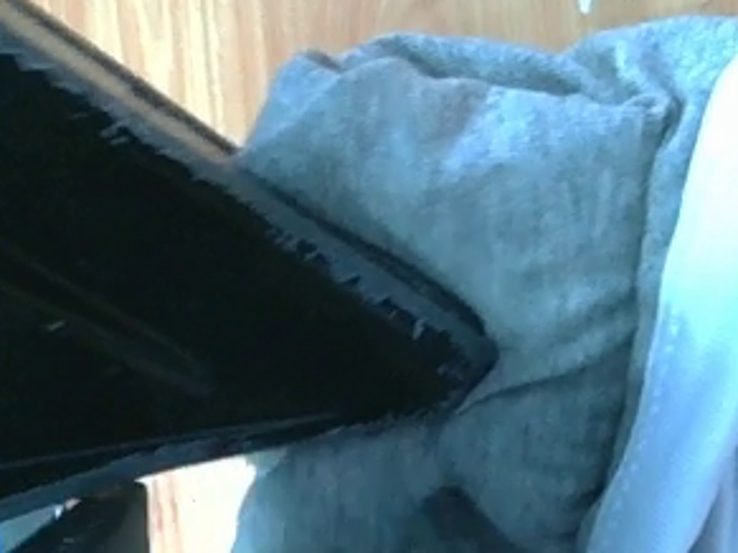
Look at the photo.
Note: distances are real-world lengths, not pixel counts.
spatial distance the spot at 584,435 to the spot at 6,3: 0.080 metres
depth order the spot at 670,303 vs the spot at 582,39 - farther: The spot at 582,39
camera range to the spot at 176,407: 0.130 metres
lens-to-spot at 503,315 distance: 0.132 metres
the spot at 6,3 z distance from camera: 0.113 metres
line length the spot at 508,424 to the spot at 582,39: 0.053 metres
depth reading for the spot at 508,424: 0.133 metres
